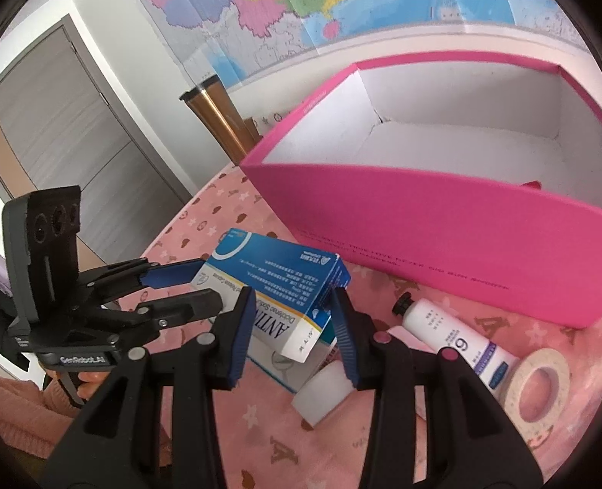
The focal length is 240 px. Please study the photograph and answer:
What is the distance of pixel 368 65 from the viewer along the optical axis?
23.8 centimetres

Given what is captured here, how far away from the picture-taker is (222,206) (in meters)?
0.371

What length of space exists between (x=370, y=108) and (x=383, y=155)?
0.309 feet

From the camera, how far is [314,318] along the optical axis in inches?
4.72

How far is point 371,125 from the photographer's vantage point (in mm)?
302

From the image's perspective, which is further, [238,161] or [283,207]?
[238,161]

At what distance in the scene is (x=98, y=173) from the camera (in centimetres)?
89.8

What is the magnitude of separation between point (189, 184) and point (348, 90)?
52.27 inches

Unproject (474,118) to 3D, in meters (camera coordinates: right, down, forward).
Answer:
(0.226, -0.158, 0.209)

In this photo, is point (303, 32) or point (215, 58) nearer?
point (303, 32)

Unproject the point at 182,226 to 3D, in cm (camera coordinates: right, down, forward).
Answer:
(-21.6, -3.2, 38.9)

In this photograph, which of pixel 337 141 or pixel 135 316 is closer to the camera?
pixel 135 316

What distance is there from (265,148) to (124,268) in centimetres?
16.4

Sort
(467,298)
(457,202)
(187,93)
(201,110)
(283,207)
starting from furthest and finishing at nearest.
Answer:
(201,110) > (187,93) > (283,207) > (467,298) > (457,202)

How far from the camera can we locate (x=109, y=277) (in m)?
0.144

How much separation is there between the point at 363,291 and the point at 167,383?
150 mm

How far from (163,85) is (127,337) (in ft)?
3.123

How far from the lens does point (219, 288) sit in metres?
0.149

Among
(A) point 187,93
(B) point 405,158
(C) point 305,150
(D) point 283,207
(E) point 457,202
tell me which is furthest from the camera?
(A) point 187,93

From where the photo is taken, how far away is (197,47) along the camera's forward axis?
15.60 inches

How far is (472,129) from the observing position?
217mm

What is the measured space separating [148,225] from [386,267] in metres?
1.441

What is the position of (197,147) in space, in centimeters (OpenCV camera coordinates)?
(-45.1, -42.6, 89.9)
